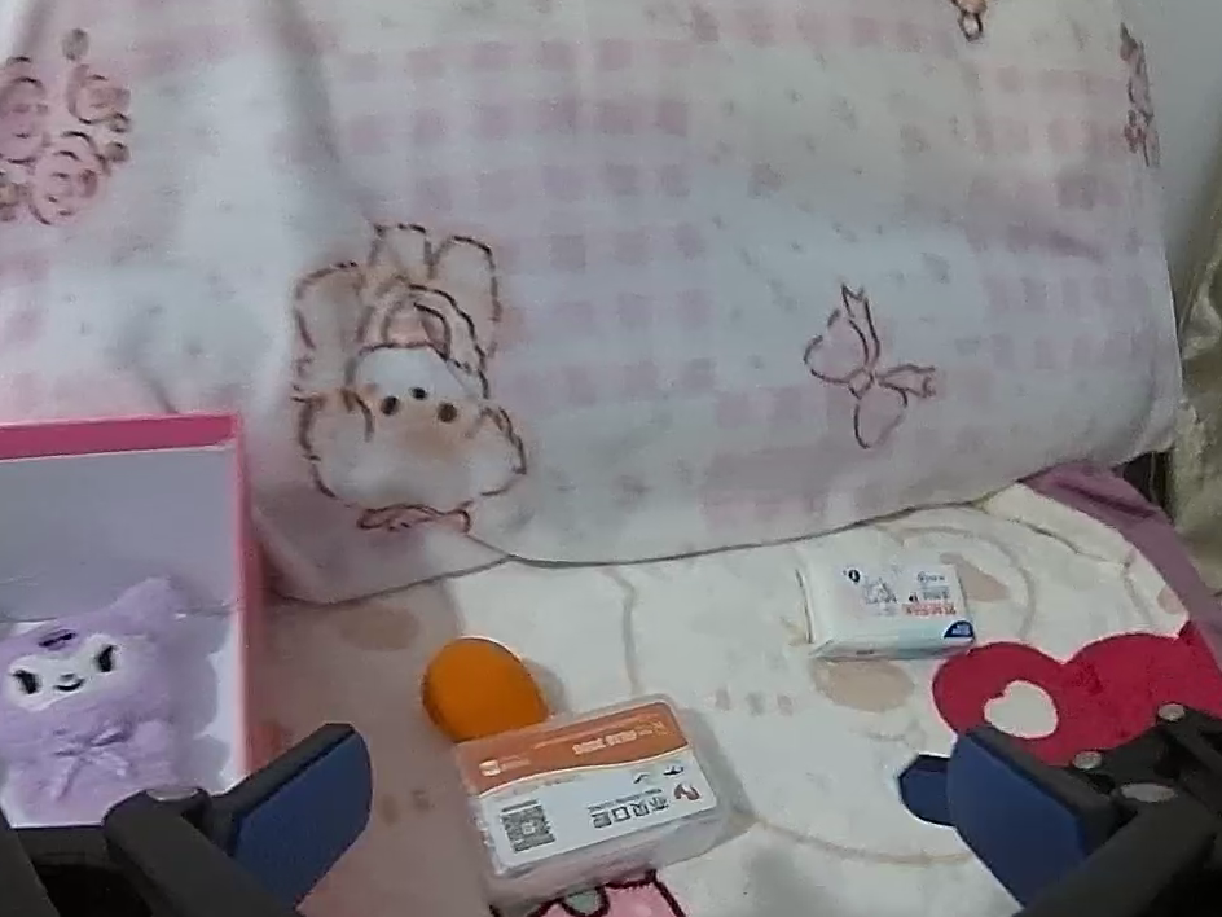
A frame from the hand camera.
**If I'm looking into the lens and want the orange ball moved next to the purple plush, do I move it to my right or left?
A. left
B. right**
B. right

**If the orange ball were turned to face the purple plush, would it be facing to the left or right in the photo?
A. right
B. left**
B. left

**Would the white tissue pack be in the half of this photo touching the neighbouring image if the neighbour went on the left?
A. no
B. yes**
A. no

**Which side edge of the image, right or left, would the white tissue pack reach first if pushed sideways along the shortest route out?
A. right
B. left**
A. right

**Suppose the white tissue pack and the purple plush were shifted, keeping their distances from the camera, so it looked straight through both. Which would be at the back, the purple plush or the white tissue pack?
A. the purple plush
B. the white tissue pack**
B. the white tissue pack

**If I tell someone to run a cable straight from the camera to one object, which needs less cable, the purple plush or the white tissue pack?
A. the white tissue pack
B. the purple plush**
B. the purple plush

